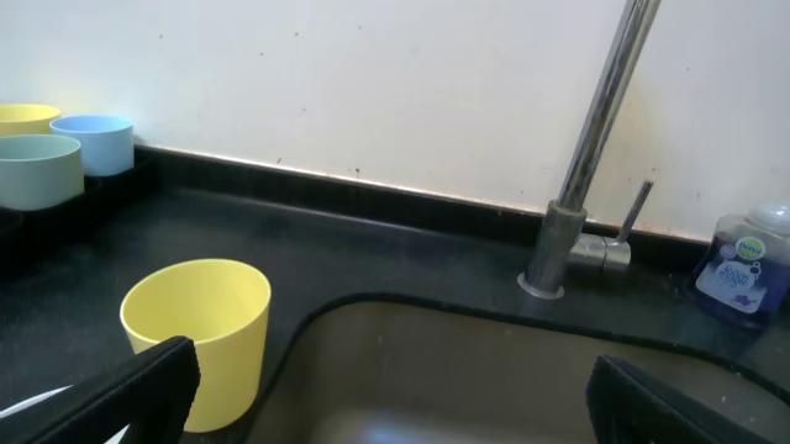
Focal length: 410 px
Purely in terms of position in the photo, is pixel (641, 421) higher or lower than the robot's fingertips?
lower
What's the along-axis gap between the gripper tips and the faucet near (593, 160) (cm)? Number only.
26.7
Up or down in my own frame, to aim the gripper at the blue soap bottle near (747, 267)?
down
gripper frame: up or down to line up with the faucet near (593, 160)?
down
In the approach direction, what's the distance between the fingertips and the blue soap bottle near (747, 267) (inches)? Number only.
10.0
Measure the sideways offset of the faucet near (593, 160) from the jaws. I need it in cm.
right: 16.8
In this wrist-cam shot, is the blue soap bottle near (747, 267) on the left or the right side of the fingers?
right
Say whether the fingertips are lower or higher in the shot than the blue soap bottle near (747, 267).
lower
